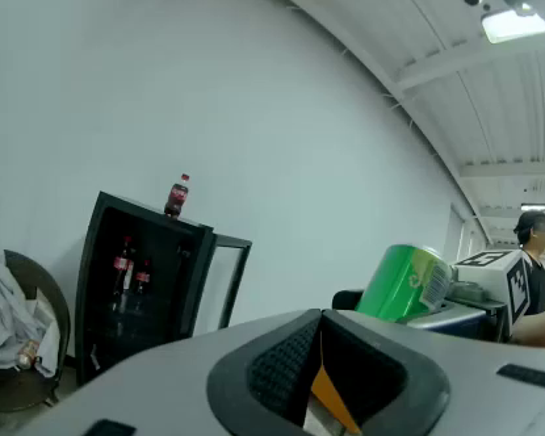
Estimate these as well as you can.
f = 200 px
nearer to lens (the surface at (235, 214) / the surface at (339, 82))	The surface at (235, 214).
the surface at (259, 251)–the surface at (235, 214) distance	25cm.
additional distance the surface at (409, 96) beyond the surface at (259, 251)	27cm.
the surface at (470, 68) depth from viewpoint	88cm.
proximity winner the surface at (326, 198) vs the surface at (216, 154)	The surface at (216, 154).
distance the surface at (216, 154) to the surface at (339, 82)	113cm.
